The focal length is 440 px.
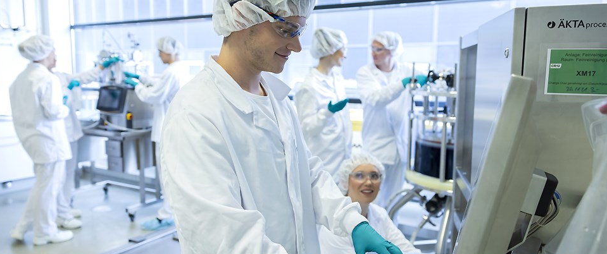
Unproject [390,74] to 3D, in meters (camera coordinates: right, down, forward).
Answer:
(0.64, -0.38, 3.19)

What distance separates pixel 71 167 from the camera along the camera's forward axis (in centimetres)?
372

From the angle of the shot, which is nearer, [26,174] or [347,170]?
[347,170]

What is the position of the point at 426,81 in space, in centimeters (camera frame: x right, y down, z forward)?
(69, -26, 245)

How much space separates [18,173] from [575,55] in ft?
16.1

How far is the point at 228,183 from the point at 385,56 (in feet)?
7.93

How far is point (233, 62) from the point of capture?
1160 mm

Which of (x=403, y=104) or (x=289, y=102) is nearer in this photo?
(x=289, y=102)

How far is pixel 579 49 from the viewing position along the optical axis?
883 millimetres

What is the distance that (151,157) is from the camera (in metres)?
4.03

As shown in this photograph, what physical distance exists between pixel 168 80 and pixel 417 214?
91.1 inches

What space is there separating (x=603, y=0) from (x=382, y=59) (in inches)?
59.1

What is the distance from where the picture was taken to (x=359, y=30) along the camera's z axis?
3.73m

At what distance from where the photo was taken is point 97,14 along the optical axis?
513 cm

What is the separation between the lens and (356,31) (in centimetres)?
374

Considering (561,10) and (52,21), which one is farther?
(52,21)

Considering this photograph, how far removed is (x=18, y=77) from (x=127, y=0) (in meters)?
1.93

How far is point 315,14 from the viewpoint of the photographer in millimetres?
3862

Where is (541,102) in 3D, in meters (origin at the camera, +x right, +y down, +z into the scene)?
(0.51, -0.05, 0.92)

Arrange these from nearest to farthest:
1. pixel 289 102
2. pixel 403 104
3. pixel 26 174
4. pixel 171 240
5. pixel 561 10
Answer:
pixel 561 10 → pixel 289 102 → pixel 171 240 → pixel 403 104 → pixel 26 174

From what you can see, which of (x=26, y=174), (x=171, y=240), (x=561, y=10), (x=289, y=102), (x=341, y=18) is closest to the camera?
(x=561, y=10)

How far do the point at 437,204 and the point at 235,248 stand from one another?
1592 millimetres

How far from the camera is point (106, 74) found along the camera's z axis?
4167 millimetres
